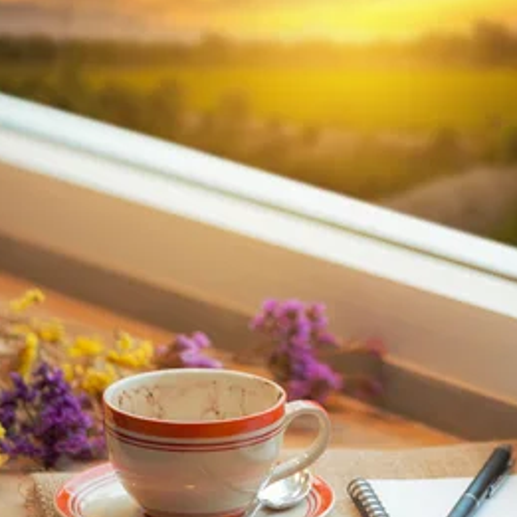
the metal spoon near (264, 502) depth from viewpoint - 4.0 feet
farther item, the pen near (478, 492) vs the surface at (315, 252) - The surface at (315, 252)
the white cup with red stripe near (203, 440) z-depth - 3.8 feet
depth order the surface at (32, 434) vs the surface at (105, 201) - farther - The surface at (105, 201)
